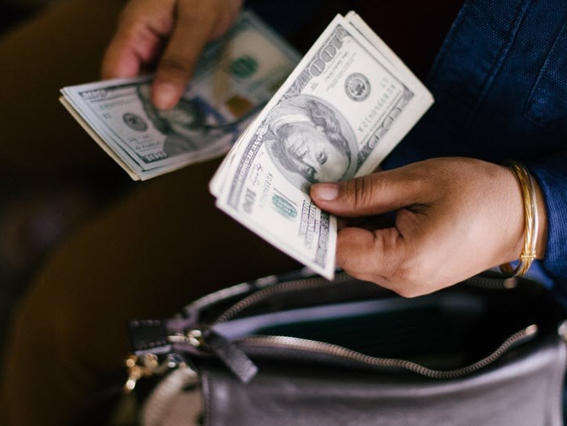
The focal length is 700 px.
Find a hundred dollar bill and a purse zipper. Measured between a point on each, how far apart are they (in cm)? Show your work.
Hundred dollar bill: at (320, 139), depth ~ 36.4 cm
Purse zipper: at (384, 362), depth ~ 36.4 cm
Offset in the image plane ~ 12.1 cm
Depth offset = 36.4 - 36.4 = 0.0 cm
Total distance = sqrt(offset in the image plane**2 + depth offset**2) = sqrt(12.1**2 + 0.0**2) = 12.1 cm
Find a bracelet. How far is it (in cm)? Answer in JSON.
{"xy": [529, 222], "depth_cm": 32.9}
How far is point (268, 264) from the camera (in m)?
0.434
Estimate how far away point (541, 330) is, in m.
0.382
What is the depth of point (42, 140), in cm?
51.4
